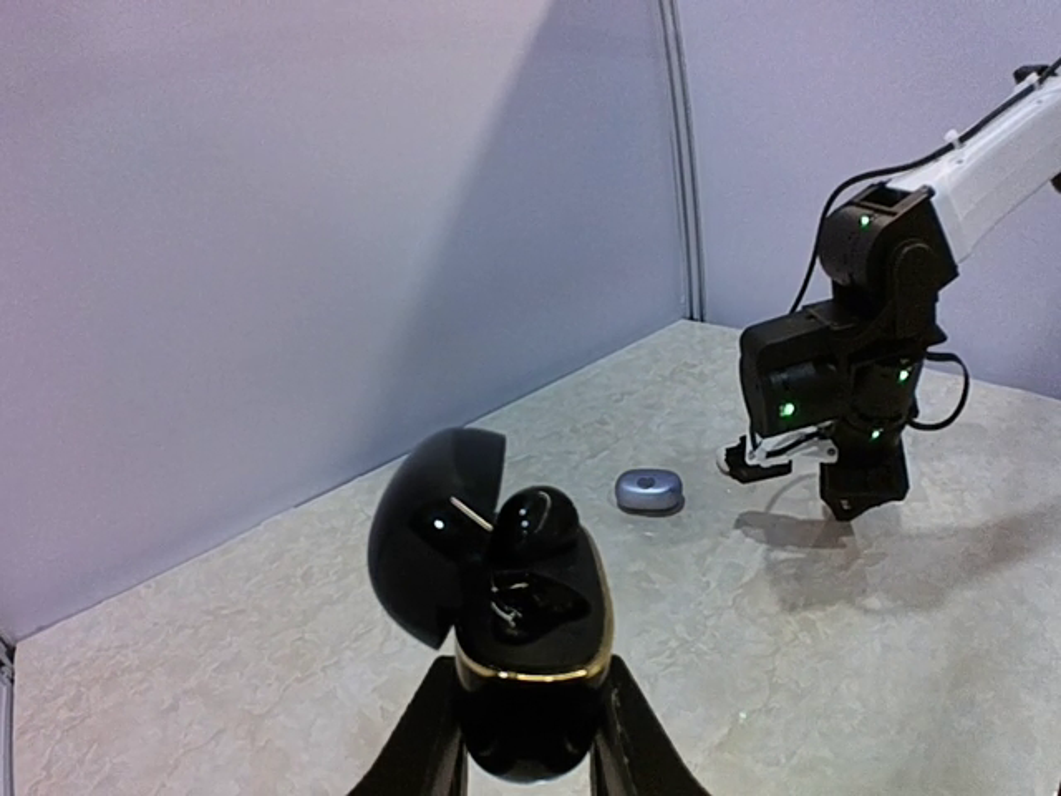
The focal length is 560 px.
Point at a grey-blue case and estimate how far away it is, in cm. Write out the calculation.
Pixel: (649, 490)
Endpoints: (615, 491), (682, 491)
Span in the image = 682 − 615 = 67 px
Physical span ≈ 6.1 cm
Depth = focal length × physical span ÷ span in the image = 560 × 6.1 ÷ 67 = 51.0 cm
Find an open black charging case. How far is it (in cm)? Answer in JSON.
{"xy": [531, 639], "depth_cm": 7.0}
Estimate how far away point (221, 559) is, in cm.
51.1
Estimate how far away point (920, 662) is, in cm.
28.8
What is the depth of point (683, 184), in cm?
95.1
